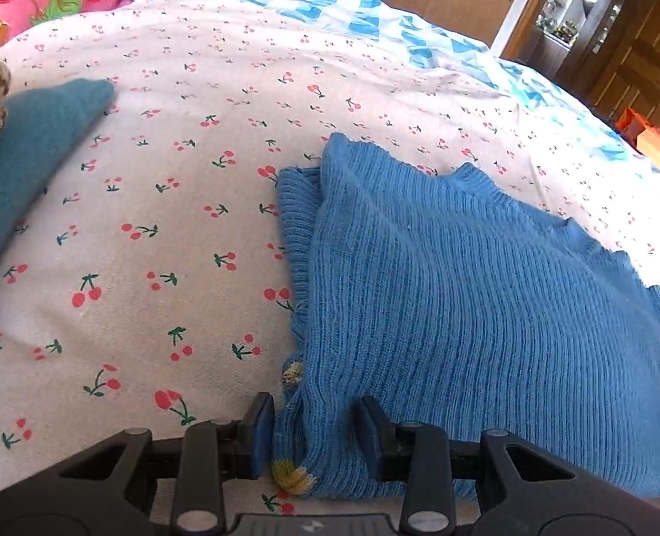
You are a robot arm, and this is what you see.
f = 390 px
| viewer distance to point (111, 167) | 0.197 meters |
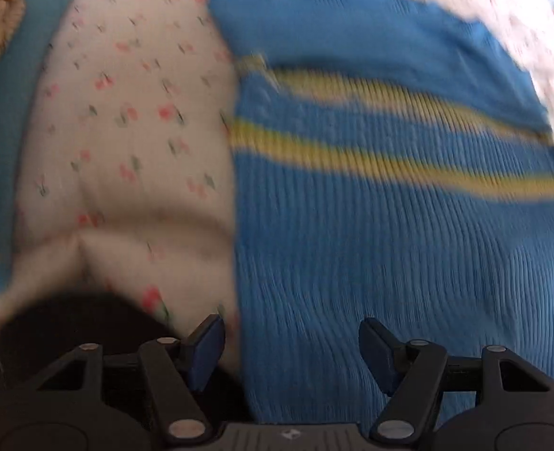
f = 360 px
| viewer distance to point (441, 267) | 0.202 meters |
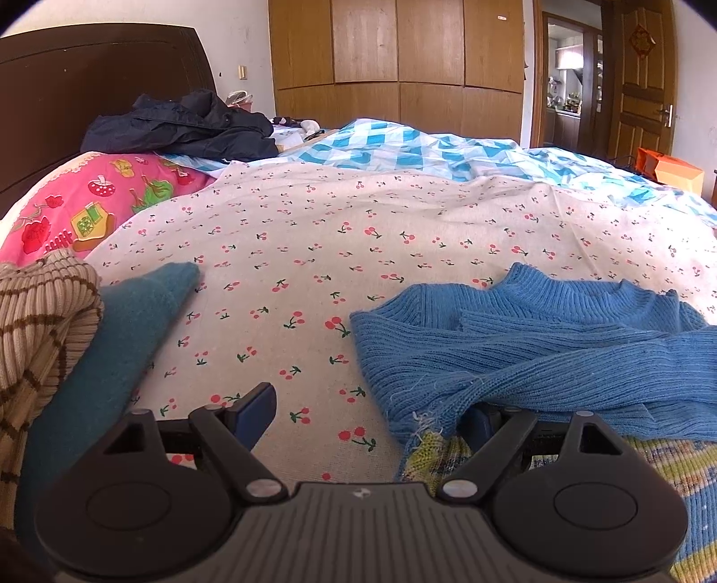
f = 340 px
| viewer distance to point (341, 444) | 0.154 meters |
